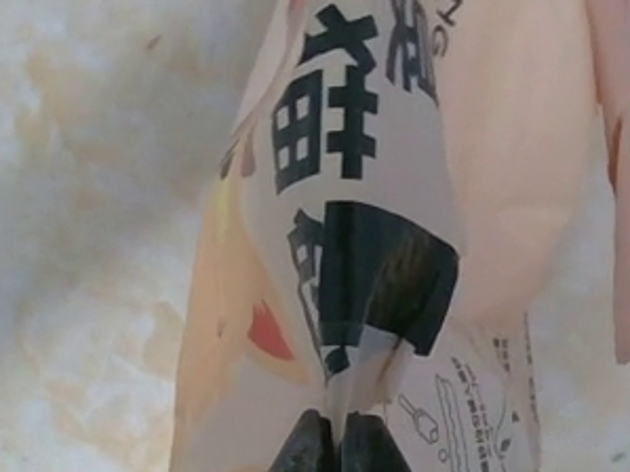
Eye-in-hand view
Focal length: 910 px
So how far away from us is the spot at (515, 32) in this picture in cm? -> 20.0 centimeters.
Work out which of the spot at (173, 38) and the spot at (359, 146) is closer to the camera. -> The spot at (359, 146).
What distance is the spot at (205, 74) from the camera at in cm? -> 41.1 centimeters.
